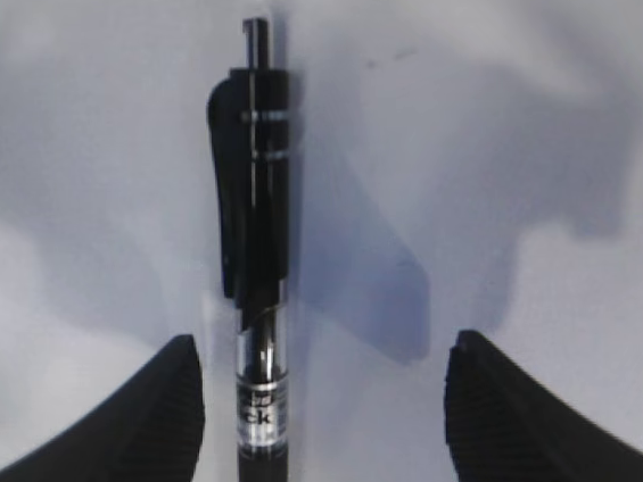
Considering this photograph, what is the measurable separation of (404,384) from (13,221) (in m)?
0.10

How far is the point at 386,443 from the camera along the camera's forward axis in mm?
138

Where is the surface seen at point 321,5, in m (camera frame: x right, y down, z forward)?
(0.000, -0.046, 0.109)

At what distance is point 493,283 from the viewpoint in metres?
0.12

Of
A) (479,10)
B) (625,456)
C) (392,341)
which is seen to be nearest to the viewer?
(625,456)

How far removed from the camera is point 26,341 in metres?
0.13

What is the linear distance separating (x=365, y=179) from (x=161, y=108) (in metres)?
0.04

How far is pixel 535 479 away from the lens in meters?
0.08

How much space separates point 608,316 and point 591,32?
6.1 cm

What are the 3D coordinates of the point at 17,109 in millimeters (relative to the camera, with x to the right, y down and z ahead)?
(-63, -27, 117)

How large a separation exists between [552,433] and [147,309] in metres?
0.09

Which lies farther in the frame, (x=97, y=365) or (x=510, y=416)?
(x=97, y=365)

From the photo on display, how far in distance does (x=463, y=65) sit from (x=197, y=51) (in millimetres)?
53

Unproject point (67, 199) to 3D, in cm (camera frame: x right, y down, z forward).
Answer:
(-5.5, -0.9, 12.3)

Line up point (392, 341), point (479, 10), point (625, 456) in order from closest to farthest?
point (625, 456)
point (479, 10)
point (392, 341)

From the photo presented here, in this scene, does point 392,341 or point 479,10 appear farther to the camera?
point 392,341

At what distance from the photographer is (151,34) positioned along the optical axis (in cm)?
11.2

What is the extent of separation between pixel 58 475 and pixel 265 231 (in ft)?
0.19

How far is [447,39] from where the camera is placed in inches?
4.31

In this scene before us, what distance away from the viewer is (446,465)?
13.9 centimetres

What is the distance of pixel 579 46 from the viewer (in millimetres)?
109

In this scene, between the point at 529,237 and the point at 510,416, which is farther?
the point at 529,237

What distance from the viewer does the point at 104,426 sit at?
8.2 cm
